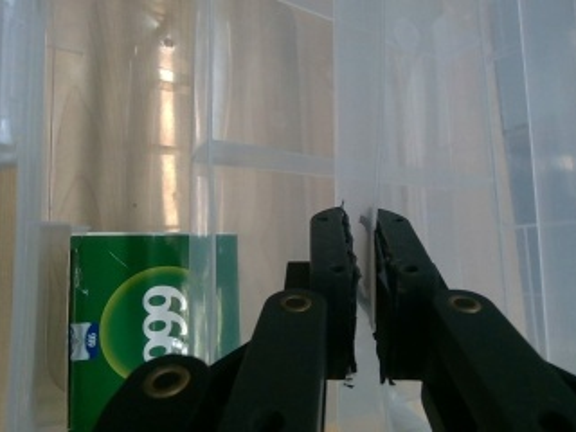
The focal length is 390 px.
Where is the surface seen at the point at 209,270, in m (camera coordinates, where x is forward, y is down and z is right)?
(0.207, 0.029, -0.040)

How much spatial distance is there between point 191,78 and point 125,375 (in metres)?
0.20

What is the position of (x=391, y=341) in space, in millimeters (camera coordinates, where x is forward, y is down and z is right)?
(78, 25, 21)

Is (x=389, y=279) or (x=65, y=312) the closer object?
(x=389, y=279)

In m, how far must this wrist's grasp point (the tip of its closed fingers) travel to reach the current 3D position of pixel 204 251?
0.12

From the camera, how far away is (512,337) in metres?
0.06

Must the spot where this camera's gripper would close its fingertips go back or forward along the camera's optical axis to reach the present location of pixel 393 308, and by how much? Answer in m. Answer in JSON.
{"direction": "back", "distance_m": 0.035}

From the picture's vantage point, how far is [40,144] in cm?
16.2

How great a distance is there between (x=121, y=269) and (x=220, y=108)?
0.15 m

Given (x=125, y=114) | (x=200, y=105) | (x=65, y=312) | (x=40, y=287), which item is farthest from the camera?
(x=200, y=105)

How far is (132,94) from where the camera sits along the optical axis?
0.27m

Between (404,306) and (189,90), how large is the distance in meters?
0.26

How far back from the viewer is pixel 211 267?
20.7 centimetres

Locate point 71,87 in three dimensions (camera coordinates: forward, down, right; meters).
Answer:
(0.252, -0.080, -0.133)

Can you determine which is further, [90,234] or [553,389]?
[90,234]

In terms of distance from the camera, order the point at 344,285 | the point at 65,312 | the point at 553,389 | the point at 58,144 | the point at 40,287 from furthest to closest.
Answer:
1. the point at 58,144
2. the point at 65,312
3. the point at 40,287
4. the point at 344,285
5. the point at 553,389

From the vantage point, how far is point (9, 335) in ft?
0.74

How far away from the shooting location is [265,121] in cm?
29.8

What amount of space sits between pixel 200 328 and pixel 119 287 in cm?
4.5

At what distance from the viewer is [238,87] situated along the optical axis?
11.63 inches

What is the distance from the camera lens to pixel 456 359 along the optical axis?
5.9cm

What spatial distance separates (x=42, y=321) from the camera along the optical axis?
6.31 inches

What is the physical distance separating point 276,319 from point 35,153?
13.6 cm

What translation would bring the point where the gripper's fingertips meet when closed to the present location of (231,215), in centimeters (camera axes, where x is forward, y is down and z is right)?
(17.2, -0.7, -5.8)

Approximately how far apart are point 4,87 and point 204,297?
121 mm

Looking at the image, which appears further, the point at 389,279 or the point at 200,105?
the point at 200,105

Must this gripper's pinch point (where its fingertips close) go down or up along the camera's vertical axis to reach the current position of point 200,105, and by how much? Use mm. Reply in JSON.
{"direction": "up", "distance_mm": 86}
